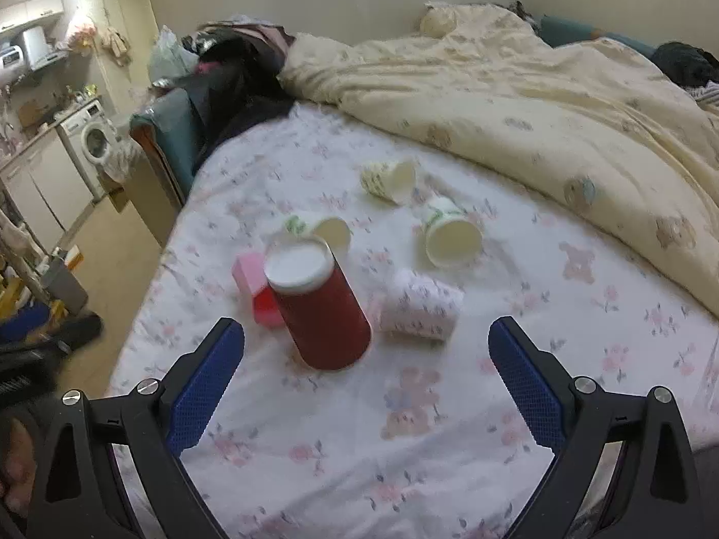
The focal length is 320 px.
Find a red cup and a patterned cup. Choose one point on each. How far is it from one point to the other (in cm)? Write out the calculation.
Red cup: pixel (326, 320), depth ~ 26.1 cm
Patterned cup: pixel (391, 182), depth ~ 47.4 cm
Difference across the image ~ 16.8 cm
Depth difference = 47.4 - 26.1 = 21.3 cm
Total distance = sqrt(difference across the image**2 + depth difference**2) = sqrt(16.8**2 + 21.3**2) = 27.1 cm
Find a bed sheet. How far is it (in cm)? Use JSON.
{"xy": [405, 451], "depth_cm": 21.9}
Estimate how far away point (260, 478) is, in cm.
20.9
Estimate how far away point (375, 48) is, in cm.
120.1
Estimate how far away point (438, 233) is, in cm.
36.0
